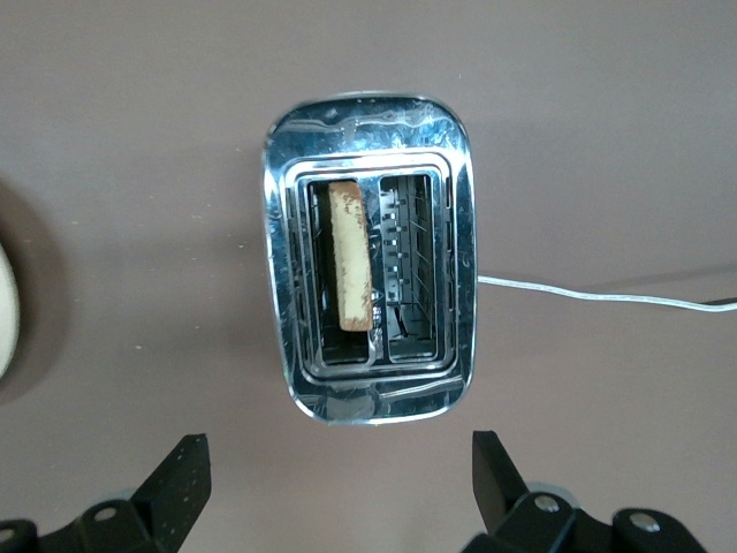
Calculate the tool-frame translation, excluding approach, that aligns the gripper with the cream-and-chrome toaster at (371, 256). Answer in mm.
Move the gripper 13 mm to the right and 57 mm up.
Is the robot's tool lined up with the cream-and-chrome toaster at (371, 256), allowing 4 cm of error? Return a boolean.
False
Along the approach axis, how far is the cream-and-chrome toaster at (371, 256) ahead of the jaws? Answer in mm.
About 170 mm along the axis.
